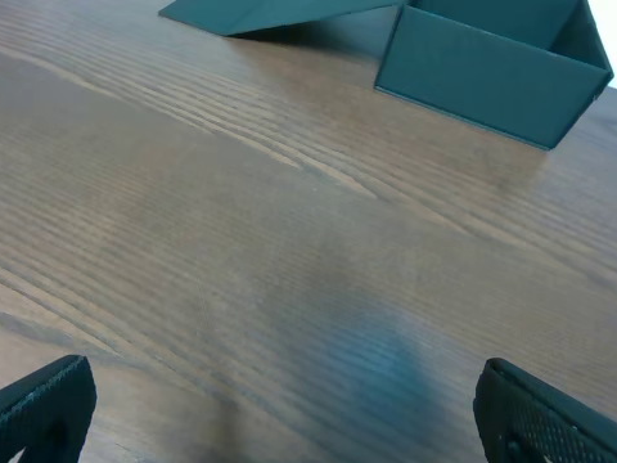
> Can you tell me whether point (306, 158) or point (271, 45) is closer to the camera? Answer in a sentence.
Point (306, 158) is nearer the lens.
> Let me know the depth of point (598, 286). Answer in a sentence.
The depth is 30.8 cm.
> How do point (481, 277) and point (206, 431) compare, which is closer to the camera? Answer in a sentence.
The closer one is point (206, 431).
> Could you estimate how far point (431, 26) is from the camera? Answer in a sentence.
The depth is 36.6 cm.
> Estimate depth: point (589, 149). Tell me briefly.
Estimated at 42.6 cm.
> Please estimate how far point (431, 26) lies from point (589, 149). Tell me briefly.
Somewhere around 20.5 cm.
